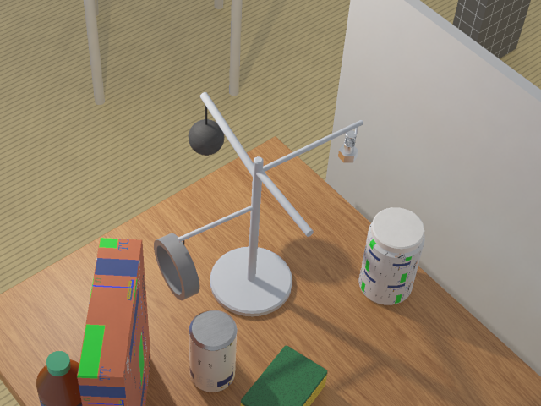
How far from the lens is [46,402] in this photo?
1363 mm

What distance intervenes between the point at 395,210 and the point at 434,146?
9.71 inches

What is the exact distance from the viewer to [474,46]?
5.172ft

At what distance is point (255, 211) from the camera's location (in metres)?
1.491

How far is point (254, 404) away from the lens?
1.456m

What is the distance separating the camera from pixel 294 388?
1.476 metres

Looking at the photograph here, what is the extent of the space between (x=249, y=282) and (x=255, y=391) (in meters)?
0.206

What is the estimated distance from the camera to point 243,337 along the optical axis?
157.4 cm

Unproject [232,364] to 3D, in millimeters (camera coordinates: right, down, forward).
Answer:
(-53, 228, 1480)

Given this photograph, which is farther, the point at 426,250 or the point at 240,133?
the point at 240,133

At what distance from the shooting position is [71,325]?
1.572 meters

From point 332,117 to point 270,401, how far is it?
5.174ft

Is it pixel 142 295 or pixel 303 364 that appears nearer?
pixel 142 295

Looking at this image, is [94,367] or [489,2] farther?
[489,2]

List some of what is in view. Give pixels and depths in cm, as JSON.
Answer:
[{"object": "bolt", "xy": [348, 148], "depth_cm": 151.5}, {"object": "box", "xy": [116, 329], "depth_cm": 123.5}]

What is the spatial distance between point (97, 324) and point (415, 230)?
1.710 feet

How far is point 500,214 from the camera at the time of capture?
170.8cm

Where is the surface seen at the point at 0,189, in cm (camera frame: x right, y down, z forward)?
(-70.2, -3.6, 271.6)
